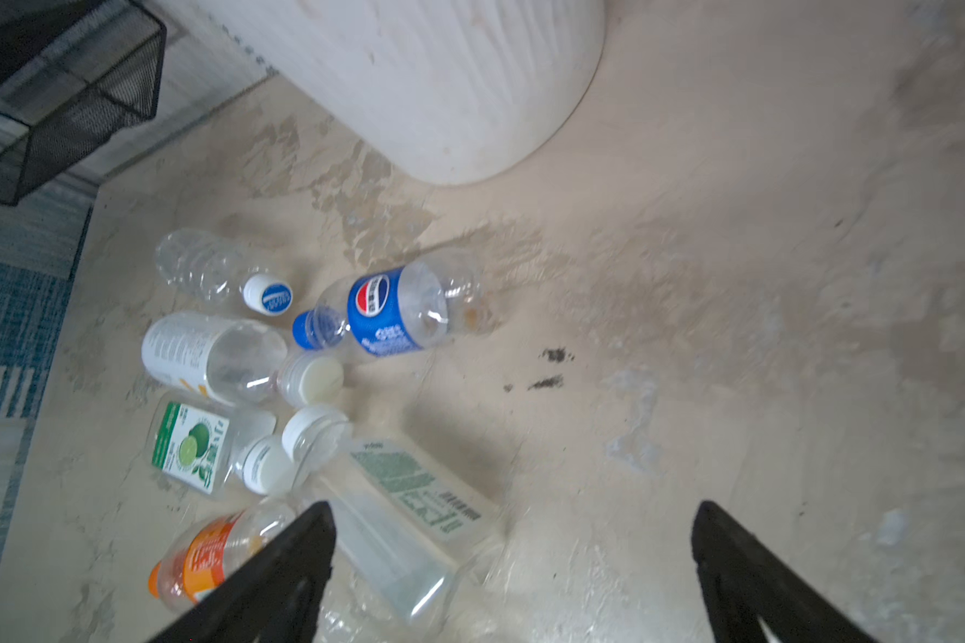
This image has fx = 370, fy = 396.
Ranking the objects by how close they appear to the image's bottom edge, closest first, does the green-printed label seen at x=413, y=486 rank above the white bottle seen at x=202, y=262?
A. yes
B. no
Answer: A
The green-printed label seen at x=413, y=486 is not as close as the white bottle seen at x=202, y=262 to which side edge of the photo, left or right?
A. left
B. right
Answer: A
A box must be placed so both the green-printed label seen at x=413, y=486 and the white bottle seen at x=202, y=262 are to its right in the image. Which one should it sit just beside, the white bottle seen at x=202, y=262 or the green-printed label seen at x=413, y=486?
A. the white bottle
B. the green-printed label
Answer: A
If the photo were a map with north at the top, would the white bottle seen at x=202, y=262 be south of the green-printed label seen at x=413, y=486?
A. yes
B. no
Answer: B
